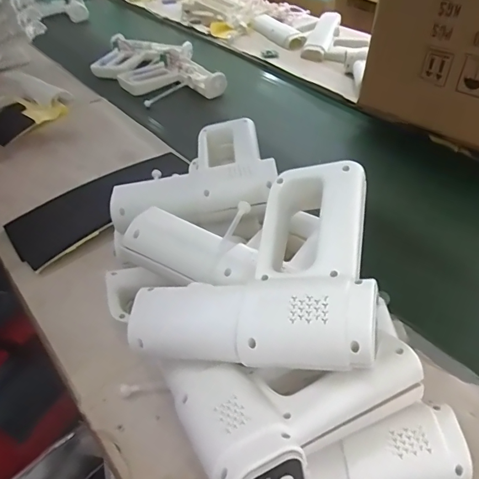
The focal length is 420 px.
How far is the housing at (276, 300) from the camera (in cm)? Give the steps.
Edge pixels: (136, 292), (378, 292)
Actual span ≈ 21.8 cm
Span in the image = 378 − 136 = 242 px
Distance = focal length × actual span / span in the image = 420 × 21.8 / 242 = 37.8 cm
